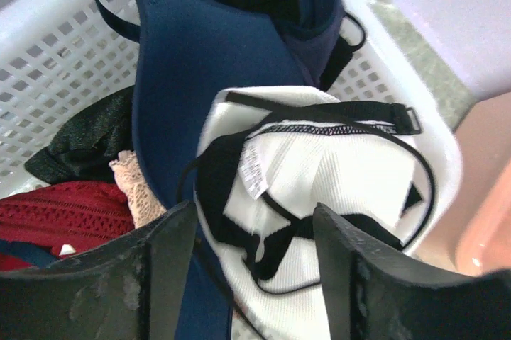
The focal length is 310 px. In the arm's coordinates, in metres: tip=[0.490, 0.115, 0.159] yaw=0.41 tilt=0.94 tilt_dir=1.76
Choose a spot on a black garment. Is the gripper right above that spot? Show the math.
Black garment: pixel (93, 136)
Going straight down, the gripper lands at: (252, 207)
Error right in the picture: about -0.089 m
Error up in the picture: about 0.040 m
Picture right, in the arm's axes = (cos(yaw), sin(yaw)) = (cos(0.41), sin(0.41)) = (0.917, 0.399)
Picture up, in the arm's axes = (-sin(yaw), cos(yaw)) = (-0.399, 0.917)
Move = error right * picture right + error up * picture up = -0.089 * (0.917, 0.399) + 0.040 * (-0.399, 0.917) = (-0.098, 0.001) m
New position = tip + move = (0.490, 0.115) + (-0.098, 0.001) = (0.392, 0.116) m
Distance to move = sqrt((-0.098)^2 + 0.001^2) = 0.098 m
Lined up (within 0.02 m)? 0.098 >= 0.02, so no
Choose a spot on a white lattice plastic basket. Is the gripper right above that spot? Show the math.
White lattice plastic basket: pixel (51, 60)
Going straight down, the gripper lands at: (252, 207)
Error right in the picture: about -0.109 m
Error up in the picture: about 0.082 m
Picture right, in the arm's axes = (cos(yaw), sin(yaw)) = (cos(0.41), sin(0.41)) = (0.917, 0.399)
Picture up, in the arm's axes = (-sin(yaw), cos(yaw)) = (-0.399, 0.917)
Move = error right * picture right + error up * picture up = -0.109 * (0.917, 0.399) + 0.082 * (-0.399, 0.917) = (-0.133, 0.032) m
New position = tip + move = (0.490, 0.115) + (-0.133, 0.032) = (0.357, 0.147) m
Distance to move = sqrt((-0.133)^2 + 0.032^2) = 0.137 m
Lined up (within 0.02 m)? 0.137 >= 0.02, so no
